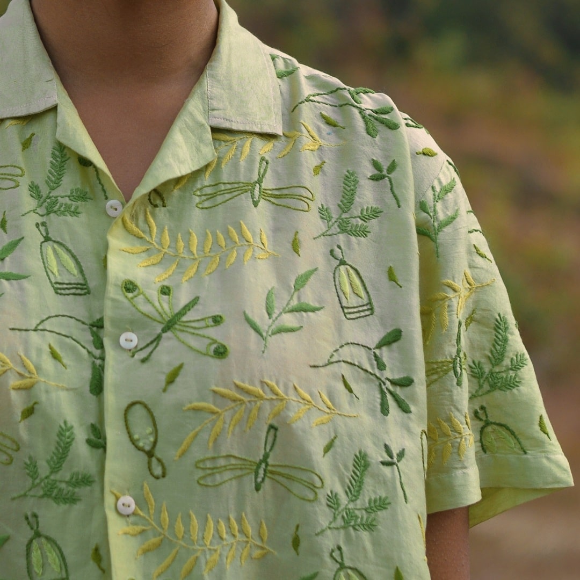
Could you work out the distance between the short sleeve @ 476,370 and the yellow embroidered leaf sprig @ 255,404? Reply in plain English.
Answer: Around 17.5 cm.
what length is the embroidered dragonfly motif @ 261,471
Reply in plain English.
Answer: I'd say 7.6 cm.
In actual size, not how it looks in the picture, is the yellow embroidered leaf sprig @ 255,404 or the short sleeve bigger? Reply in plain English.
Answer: The short sleeve comes out bigger.
